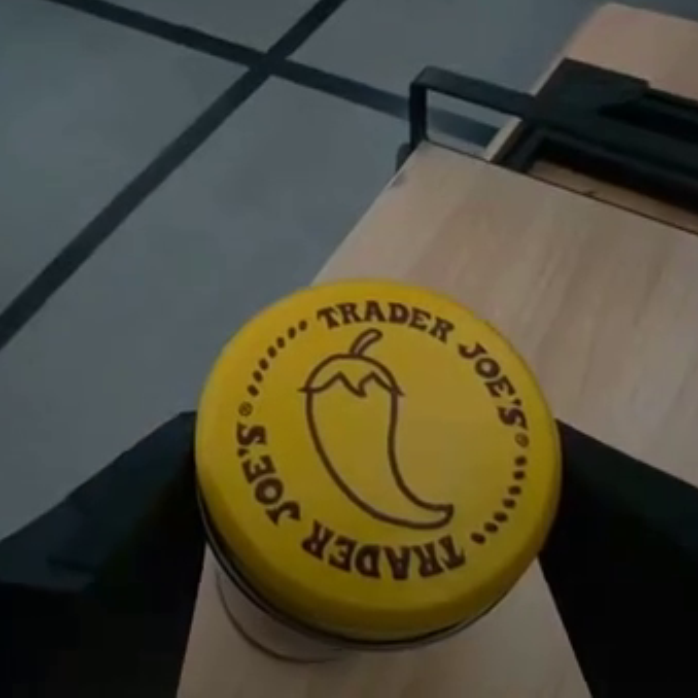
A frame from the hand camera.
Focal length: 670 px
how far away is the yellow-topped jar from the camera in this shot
0.078 m.
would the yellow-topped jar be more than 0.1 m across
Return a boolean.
False
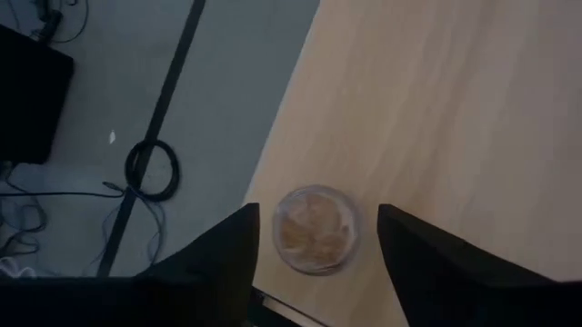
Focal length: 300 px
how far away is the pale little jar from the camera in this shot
0.173 m.
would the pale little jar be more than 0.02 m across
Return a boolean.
True
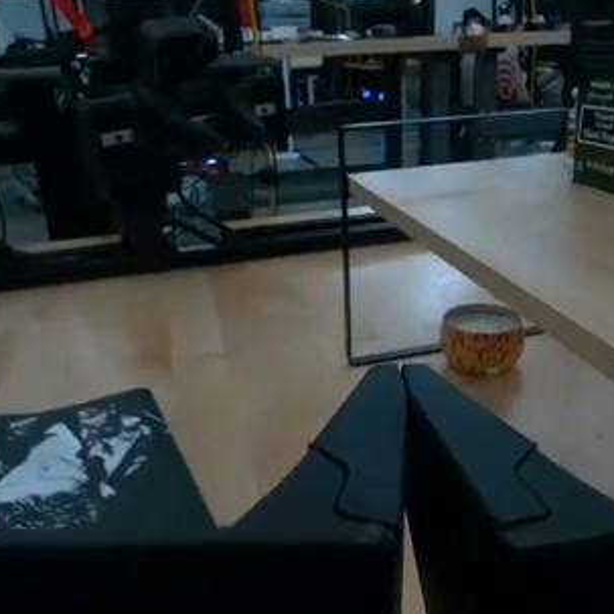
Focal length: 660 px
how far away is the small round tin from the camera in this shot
0.473 m.
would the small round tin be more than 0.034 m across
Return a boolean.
True
